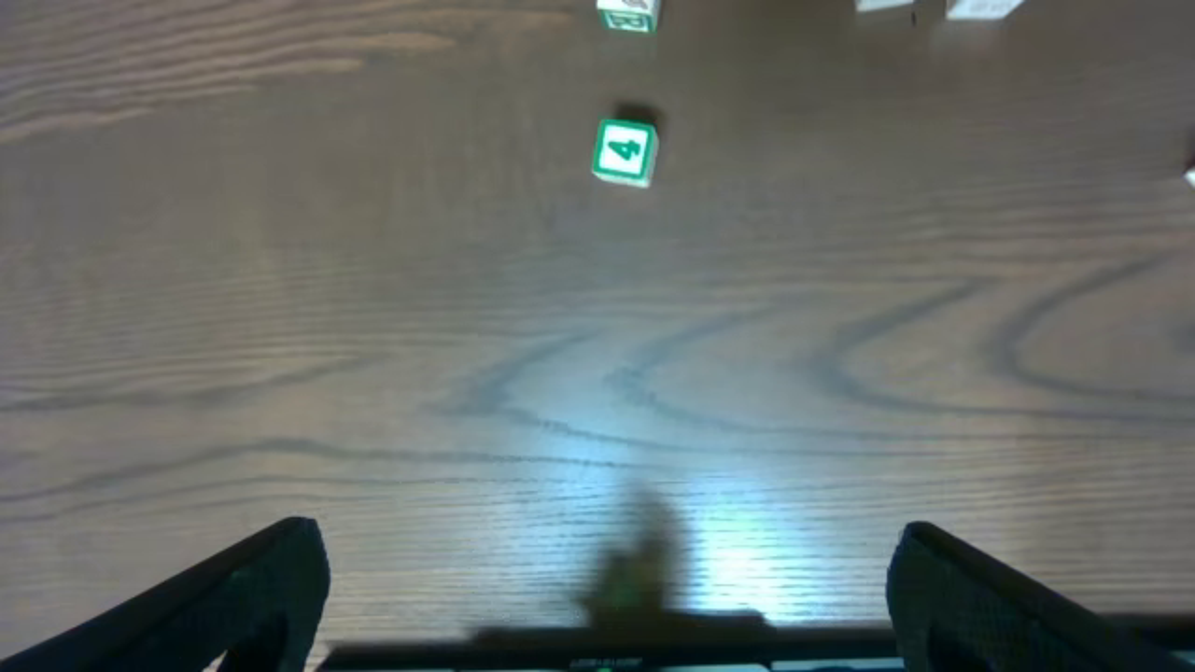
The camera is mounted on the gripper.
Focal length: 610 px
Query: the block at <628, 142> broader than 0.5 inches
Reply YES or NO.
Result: YES.
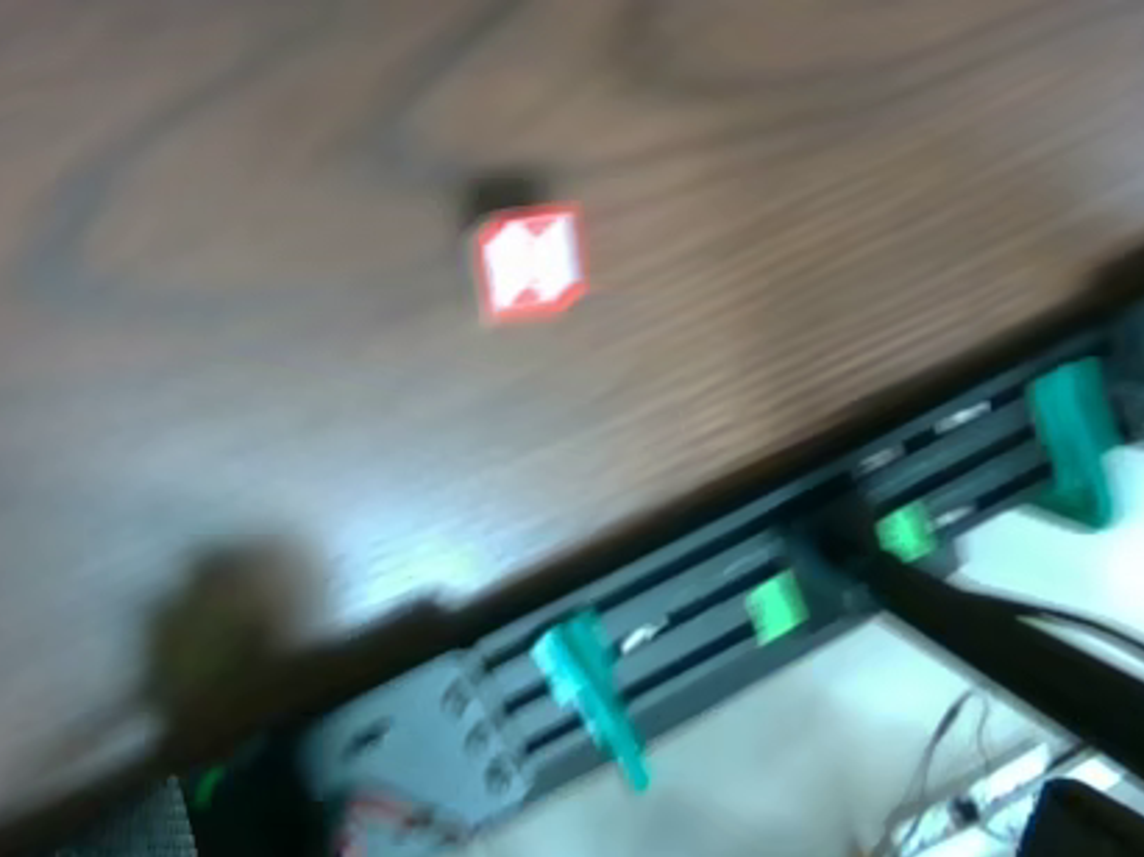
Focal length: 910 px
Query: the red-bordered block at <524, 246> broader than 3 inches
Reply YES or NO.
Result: NO.
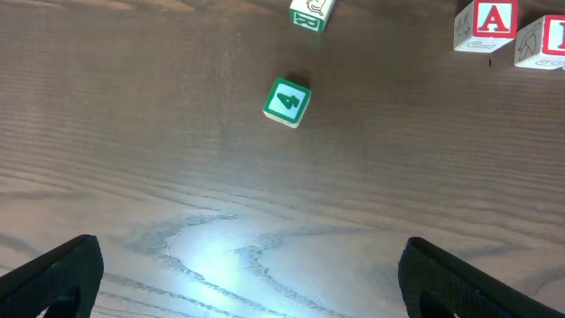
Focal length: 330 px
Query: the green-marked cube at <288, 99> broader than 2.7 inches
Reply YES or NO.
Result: NO.
